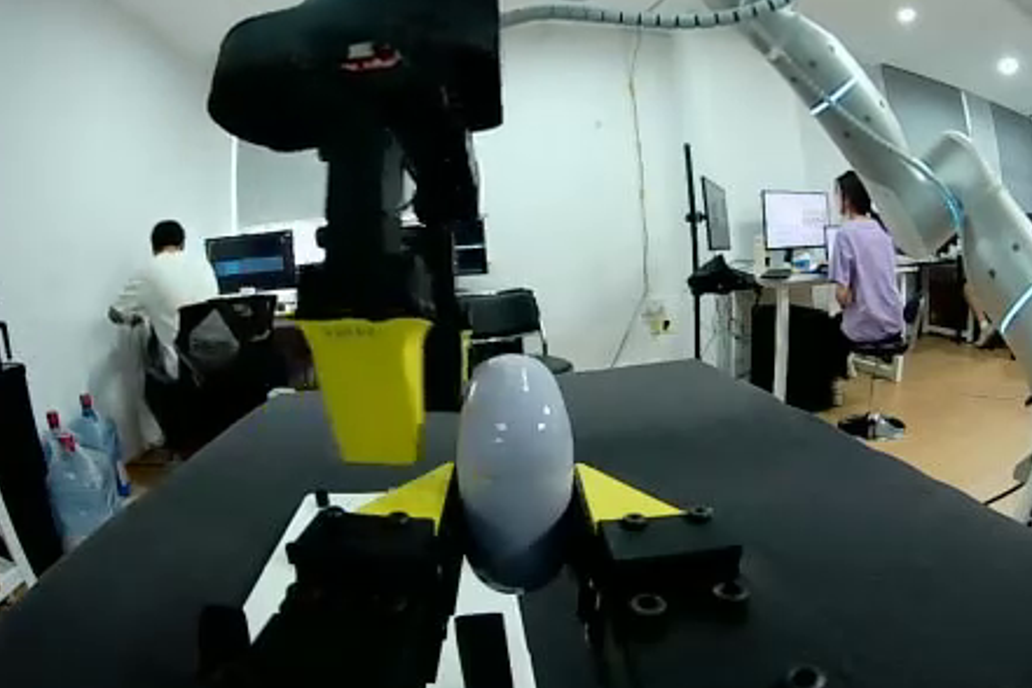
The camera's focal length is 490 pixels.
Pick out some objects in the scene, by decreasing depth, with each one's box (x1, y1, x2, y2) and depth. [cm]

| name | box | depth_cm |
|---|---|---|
| computer monitor | [206, 229, 297, 293] | 264.2 |
| computer monitor | [763, 190, 828, 250] | 257.0 |
| white desk | [756, 260, 920, 403] | 238.5 |
| computer monitor | [702, 178, 732, 250] | 228.7 |
| black office chair | [459, 288, 573, 374] | 170.8 |
| black office chair | [838, 295, 922, 440] | 166.2 |

